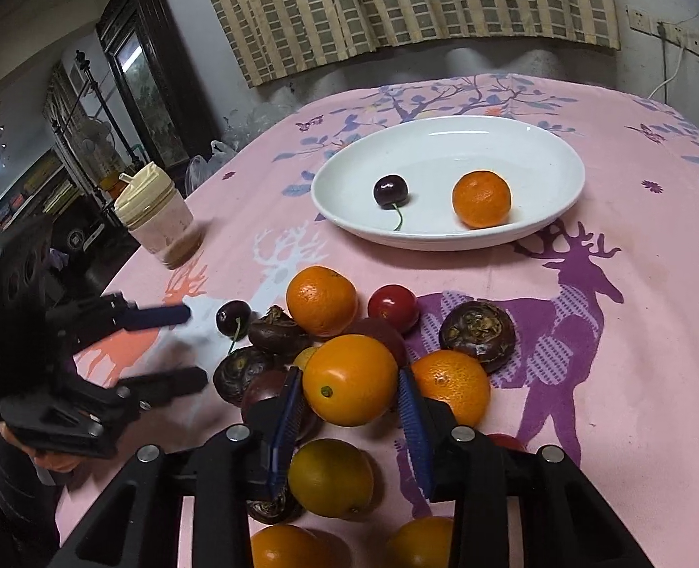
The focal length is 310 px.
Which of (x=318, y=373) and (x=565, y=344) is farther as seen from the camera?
(x=565, y=344)

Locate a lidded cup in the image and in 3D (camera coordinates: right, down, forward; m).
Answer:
[157,215], at (-0.219, -0.081, 0.298)

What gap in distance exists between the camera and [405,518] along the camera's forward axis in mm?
110

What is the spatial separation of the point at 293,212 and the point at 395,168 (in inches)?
4.78

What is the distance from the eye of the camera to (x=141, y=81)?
1108 millimetres

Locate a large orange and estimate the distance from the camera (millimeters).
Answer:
(350,380), 104 millimeters

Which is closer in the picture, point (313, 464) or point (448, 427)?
point (448, 427)

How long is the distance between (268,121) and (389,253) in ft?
3.63

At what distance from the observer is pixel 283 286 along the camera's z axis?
0.825ft

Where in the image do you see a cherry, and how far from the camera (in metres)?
[391,190], 0.254 metres

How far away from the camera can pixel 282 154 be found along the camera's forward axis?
0.47 meters

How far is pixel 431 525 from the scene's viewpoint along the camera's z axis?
8.8 cm

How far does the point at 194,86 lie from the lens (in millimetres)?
1210

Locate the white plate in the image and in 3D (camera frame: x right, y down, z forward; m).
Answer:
[450, 245], at (0.063, -0.024, 0.184)

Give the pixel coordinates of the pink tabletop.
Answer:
[650,267]

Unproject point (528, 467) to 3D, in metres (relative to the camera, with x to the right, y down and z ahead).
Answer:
(0.049, 0.049, 0.063)

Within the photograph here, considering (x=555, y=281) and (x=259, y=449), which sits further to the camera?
(x=555, y=281)

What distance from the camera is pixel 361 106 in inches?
20.85

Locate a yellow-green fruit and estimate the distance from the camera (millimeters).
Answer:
(331, 478), 107 millimeters

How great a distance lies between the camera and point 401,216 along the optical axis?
0.822ft

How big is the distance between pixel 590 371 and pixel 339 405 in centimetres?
13.4

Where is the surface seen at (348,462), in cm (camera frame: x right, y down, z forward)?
(-0.1, 7.4, 11.3)

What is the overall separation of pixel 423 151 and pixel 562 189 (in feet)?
0.57
